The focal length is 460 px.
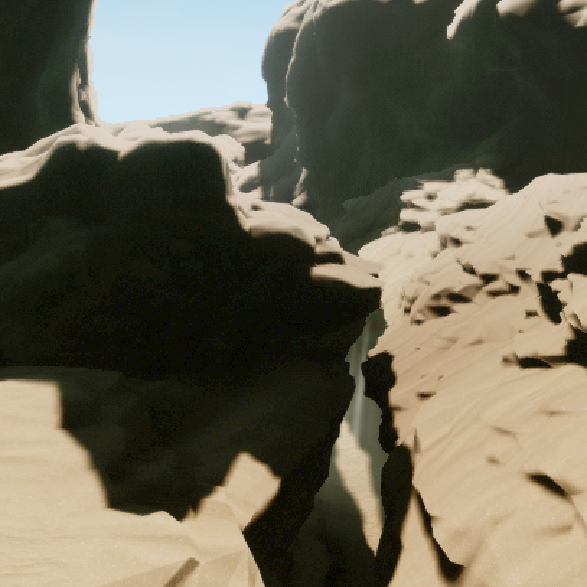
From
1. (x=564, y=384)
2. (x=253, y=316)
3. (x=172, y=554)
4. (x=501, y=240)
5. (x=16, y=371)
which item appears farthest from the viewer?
(x=501, y=240)

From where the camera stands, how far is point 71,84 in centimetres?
2914

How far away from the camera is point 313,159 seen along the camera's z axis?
6217cm

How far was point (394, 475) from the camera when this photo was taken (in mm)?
9221

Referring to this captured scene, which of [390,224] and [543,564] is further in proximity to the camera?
[390,224]

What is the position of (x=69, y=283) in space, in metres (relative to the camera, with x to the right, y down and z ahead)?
(-4.27, -0.28, 9.59)

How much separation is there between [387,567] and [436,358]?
6.88m

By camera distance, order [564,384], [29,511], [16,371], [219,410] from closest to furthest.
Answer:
[29,511] → [564,384] → [16,371] → [219,410]

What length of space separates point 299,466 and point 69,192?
25.5 ft

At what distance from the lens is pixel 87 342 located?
10022 millimetres

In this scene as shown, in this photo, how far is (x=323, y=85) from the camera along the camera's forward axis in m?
56.2

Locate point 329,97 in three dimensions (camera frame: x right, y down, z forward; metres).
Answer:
(4.72, -25.30, 56.37)

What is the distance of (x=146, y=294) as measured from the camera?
1020 cm

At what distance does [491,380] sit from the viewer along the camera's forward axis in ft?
31.1

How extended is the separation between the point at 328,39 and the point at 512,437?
52540 millimetres

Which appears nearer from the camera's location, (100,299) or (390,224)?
(100,299)

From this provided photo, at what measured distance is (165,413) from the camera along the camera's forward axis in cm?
920

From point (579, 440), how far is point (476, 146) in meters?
30.4

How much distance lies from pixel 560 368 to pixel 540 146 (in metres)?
23.5

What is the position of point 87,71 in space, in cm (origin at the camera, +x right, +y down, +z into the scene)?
(-1453, -1597, 3298)

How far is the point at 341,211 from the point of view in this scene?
53.9m

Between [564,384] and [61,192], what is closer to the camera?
[564,384]

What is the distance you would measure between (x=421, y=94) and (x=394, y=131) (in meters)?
6.50
